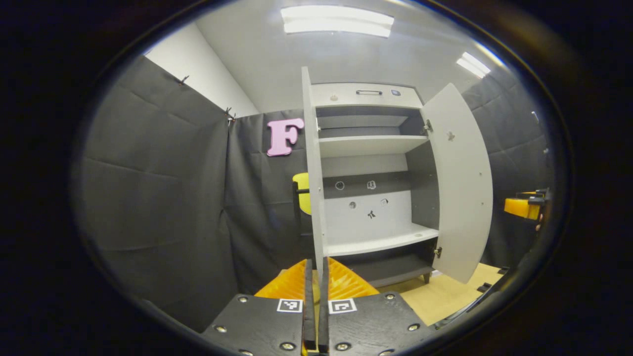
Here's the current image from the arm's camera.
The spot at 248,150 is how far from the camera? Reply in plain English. The range from the camera to the spot at 248,150 is 85.4 cm.
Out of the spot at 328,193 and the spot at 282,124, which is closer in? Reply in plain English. Looking at the spot at 328,193 and the spot at 282,124, the camera sits closer to the spot at 328,193.
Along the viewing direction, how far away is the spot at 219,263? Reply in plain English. Seen from the camera, the spot at 219,263 lies at a depth of 63.5 cm.
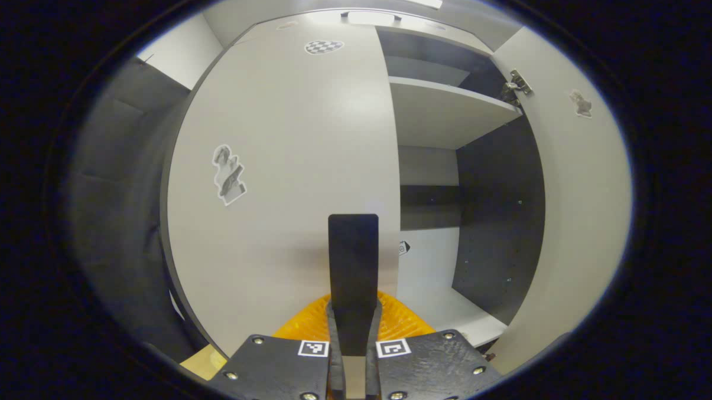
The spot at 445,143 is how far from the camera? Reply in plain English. The range from the camera to the spot at 445,143 is 38.9 cm.
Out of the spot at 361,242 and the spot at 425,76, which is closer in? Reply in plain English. Looking at the spot at 361,242 and the spot at 425,76, the camera sits closer to the spot at 361,242.
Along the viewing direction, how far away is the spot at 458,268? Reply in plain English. Seen from the camera, the spot at 458,268 lies at a depth of 42.9 cm.
